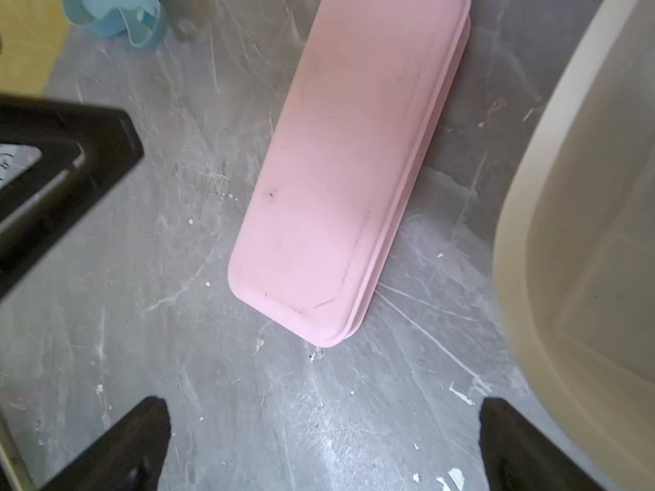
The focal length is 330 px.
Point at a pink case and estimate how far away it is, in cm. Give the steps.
Pixel: (388, 36)
Edges: (278, 121), (418, 171)
Apparent size = √((418 - 278)² + (171 - 121)²) = 149 px
True size ≈ 9.1 cm
Distance = focal length × true size / apparent size = 330 × 9.1 / 149 = 20.2 cm
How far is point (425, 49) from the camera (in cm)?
18.3
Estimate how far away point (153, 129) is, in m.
0.302
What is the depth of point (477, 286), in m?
0.185
